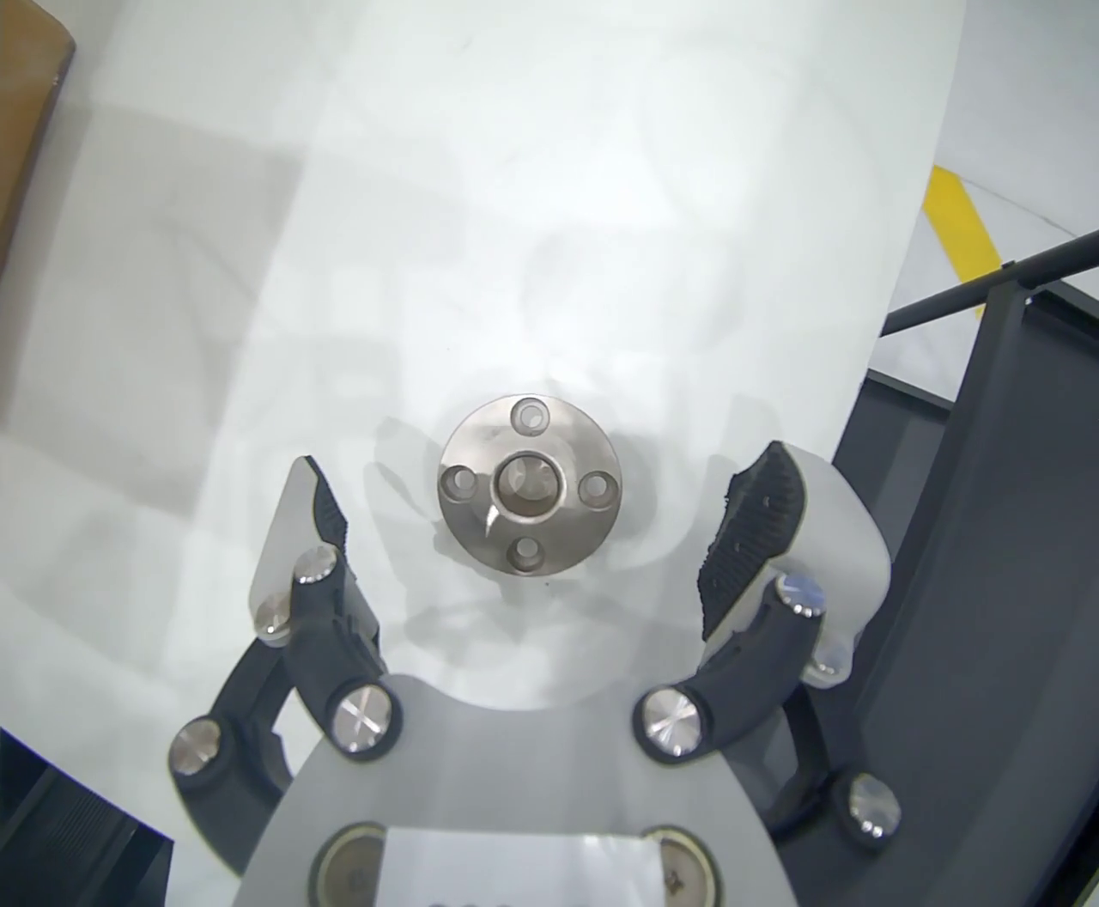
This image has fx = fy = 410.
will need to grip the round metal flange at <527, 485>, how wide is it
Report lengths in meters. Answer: About 0.06 meters.
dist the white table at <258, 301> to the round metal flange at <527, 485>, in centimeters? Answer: Close to 12 centimeters.
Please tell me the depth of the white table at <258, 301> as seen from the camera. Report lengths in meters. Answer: Roughly 0.15 meters from the viewpoint.
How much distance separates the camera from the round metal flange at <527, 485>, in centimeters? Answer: The depth is 13 centimeters.
